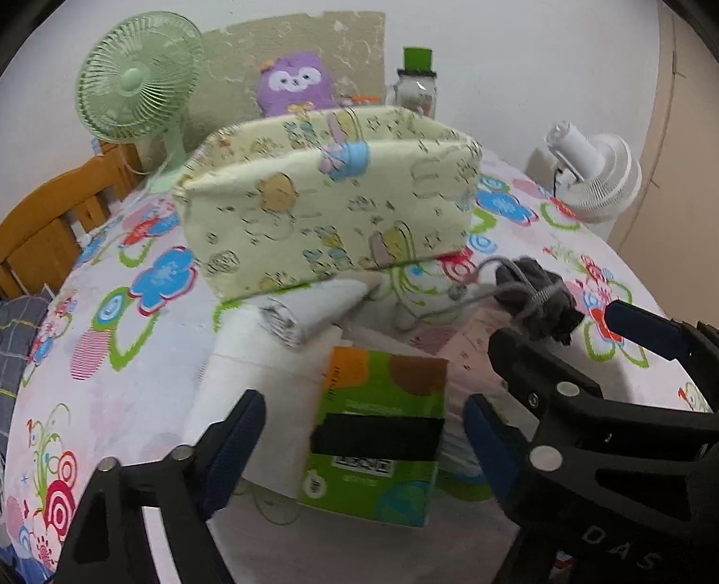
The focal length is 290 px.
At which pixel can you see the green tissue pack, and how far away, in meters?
(378, 439), 0.101 meters

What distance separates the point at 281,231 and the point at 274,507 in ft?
0.501

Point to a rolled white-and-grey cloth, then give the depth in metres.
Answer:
(312, 306), 0.137 metres

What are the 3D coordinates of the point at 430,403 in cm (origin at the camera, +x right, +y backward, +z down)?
(2.8, -10.7, 4.4)

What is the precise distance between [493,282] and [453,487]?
15.4 cm

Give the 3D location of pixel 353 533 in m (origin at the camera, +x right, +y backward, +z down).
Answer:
(-0.003, -0.098, 0.108)

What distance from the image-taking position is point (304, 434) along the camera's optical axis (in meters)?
0.112

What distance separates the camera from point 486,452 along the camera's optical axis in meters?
0.074

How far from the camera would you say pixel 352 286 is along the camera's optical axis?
0.168 meters

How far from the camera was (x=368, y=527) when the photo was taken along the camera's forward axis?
0.329 feet

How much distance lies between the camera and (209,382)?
0.128 metres

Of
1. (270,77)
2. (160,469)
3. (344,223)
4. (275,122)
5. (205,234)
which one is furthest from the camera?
(270,77)

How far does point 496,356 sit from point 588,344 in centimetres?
13.4

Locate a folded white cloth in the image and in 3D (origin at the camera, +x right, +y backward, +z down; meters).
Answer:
[246,377], at (-0.054, -0.128, 0.040)

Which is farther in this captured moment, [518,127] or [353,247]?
[518,127]

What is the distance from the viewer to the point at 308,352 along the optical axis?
13.4 cm

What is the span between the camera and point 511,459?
0.191 ft

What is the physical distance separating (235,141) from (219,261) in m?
0.154

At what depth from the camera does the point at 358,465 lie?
0.096 m

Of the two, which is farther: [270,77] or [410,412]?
[270,77]
